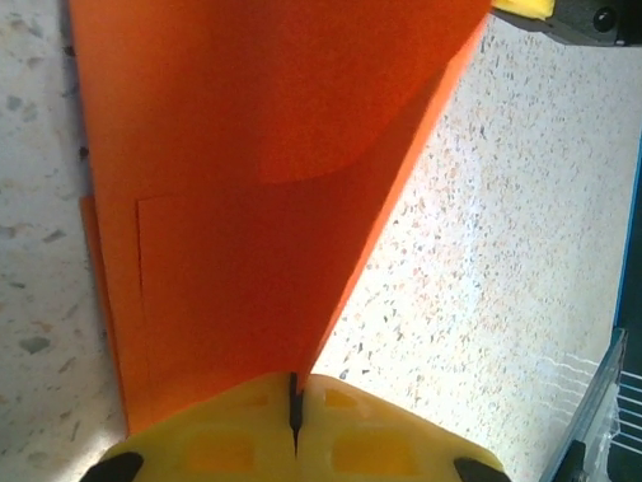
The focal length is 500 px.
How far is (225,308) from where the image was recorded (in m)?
0.10

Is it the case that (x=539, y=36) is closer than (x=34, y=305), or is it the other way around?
(x=34, y=305)

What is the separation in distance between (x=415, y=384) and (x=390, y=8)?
14.0cm

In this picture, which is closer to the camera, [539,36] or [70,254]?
[70,254]

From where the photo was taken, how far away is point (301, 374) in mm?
88

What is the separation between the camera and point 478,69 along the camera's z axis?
0.19 m

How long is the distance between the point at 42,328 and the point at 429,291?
5.45 inches

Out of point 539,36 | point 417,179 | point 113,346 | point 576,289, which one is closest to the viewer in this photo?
point 113,346

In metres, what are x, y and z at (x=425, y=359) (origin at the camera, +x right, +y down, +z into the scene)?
(0.040, 0.045, 0.195)

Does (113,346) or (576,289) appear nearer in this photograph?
(113,346)

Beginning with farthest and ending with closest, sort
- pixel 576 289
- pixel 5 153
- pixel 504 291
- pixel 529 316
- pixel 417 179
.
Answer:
pixel 576 289 → pixel 529 316 → pixel 504 291 → pixel 417 179 → pixel 5 153

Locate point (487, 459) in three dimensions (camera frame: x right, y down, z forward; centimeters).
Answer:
(2.1, 2.7, 6.4)

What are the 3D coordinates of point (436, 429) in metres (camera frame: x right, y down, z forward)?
(0.016, 0.026, 0.072)

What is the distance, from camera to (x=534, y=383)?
0.34 m

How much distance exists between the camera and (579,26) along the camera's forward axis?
123mm

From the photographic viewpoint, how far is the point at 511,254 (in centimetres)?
25.2

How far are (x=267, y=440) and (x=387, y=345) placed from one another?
10.6 centimetres

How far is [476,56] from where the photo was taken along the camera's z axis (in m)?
0.18

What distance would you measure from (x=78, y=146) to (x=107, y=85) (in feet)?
0.04

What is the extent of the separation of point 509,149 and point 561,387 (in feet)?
0.85

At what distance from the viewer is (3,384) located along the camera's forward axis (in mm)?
74

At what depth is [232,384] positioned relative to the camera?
4.16 inches
